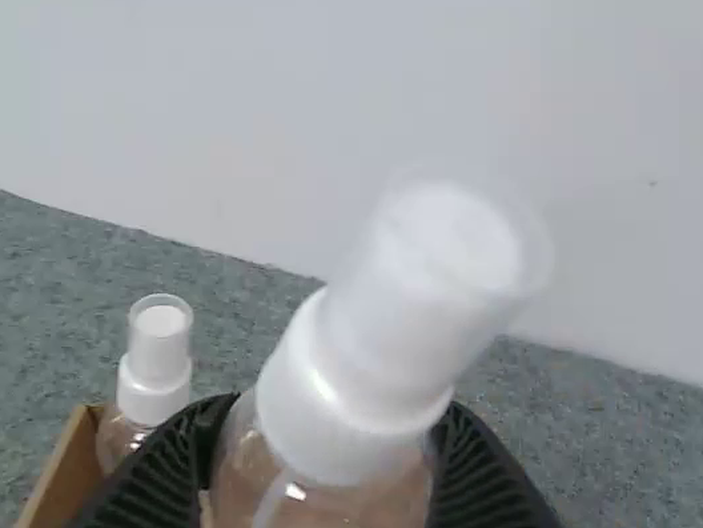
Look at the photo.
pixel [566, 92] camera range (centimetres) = 34
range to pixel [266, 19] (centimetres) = 36
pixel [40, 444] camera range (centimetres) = 34
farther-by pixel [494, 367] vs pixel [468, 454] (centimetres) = 33
